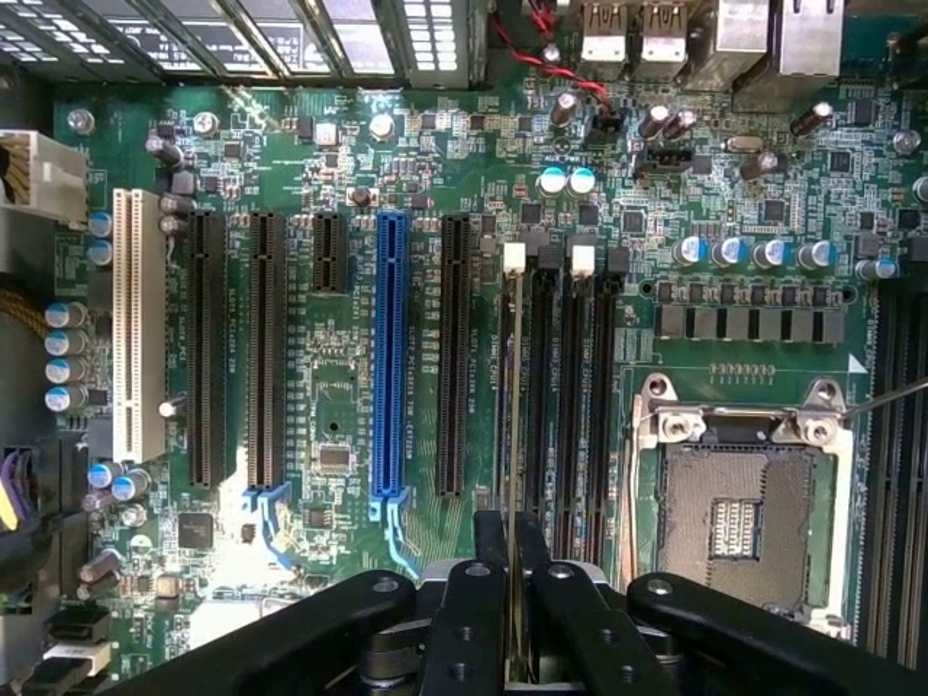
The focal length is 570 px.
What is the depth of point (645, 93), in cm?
18.3
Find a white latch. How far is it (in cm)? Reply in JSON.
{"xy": [512, 257], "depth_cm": 17.0}
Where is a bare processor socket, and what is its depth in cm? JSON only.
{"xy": [732, 509], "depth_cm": 18.8}
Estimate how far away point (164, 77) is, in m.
0.183
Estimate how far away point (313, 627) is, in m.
0.086
